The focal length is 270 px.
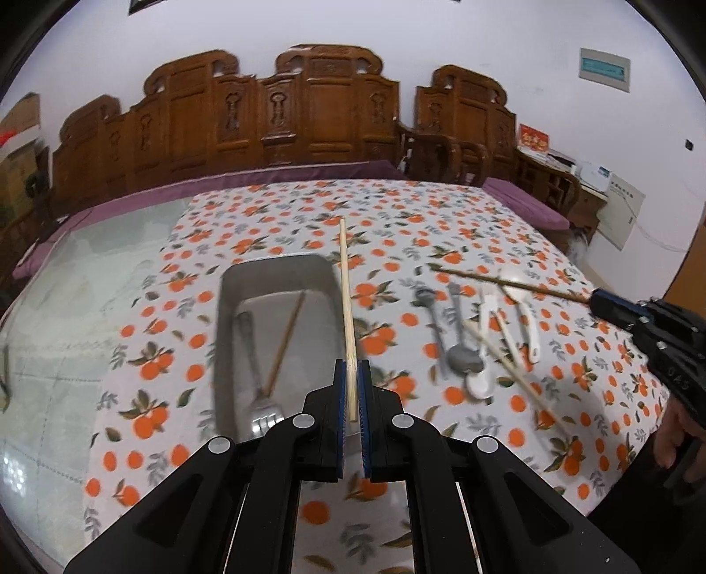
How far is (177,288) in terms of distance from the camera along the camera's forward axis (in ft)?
1.059

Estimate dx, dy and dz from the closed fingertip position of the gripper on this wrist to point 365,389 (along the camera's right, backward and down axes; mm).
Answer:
(5, 32, -1)

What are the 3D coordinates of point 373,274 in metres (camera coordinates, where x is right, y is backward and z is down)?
(0.029, -0.371, -0.035)

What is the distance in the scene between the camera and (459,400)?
237mm

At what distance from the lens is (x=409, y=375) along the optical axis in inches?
10.12

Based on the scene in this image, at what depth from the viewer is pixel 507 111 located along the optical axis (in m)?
1.155

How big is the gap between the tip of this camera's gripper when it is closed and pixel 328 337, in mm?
155

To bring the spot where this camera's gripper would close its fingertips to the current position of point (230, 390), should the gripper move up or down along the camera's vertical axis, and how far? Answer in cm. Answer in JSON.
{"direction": "down", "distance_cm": 4.5}

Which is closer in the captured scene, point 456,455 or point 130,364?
point 456,455

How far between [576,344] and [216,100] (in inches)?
60.17

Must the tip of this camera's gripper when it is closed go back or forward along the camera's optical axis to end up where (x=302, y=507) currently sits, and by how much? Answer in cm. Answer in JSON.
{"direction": "forward", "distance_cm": 2.9}

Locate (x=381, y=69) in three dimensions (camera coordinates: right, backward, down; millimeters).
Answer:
(144, -982, -1146)

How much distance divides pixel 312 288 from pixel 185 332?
0.165m

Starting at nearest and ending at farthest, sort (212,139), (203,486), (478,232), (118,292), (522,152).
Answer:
1. (203,486)
2. (118,292)
3. (478,232)
4. (212,139)
5. (522,152)

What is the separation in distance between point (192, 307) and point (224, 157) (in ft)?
3.582

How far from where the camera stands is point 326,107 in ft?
3.437

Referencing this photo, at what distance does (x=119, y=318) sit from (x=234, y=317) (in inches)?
7.55

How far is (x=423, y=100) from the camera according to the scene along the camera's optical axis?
1104 mm

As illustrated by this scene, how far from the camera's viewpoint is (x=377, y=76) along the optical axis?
0.999m

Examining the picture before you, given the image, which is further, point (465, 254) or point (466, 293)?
point (465, 254)

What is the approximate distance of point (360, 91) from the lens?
1.032m

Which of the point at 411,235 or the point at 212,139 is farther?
the point at 212,139

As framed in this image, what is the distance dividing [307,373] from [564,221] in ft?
4.387

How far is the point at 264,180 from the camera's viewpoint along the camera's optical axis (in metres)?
0.979

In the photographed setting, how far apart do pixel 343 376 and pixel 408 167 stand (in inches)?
46.15

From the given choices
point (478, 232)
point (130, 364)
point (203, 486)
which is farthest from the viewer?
point (478, 232)

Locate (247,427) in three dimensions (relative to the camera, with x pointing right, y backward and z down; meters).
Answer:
(-0.090, -0.203, 0.109)
